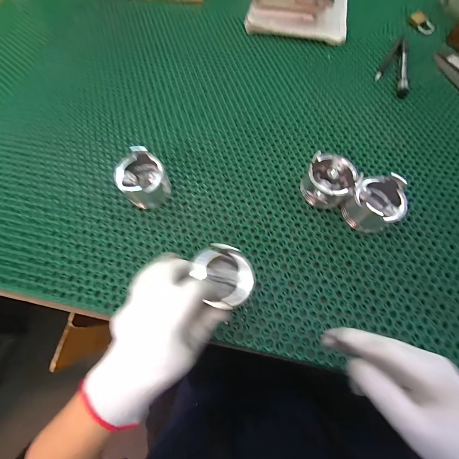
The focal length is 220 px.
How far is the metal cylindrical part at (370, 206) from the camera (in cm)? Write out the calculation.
Edge pixels: (341, 206), (408, 206)
Actual span ≈ 8.9 cm
Span in pixels = 408 - 341 = 67 px
Distance from the camera = focal length × actual span / span in pixels = 220 × 8.9 / 67 = 29.2 cm
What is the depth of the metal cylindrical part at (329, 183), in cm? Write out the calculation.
Edge pixels: (342, 156), (316, 208)
Actual span ≈ 8.0 cm
Span in pixels = √((342 - 316)² + (208 - 156)²) = 58 px
Distance from the camera = focal length × actual span / span in pixels = 220 × 8.0 / 58 = 30.3 cm
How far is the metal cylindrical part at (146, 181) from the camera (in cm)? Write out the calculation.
Edge pixels: (122, 158), (165, 201)
Actual span ≈ 8.5 cm
Span in pixels = √((165 - 122)² + (201 - 158)²) = 61 px
Distance from the camera = focal length × actual span / span in pixels = 220 × 8.5 / 61 = 30.7 cm
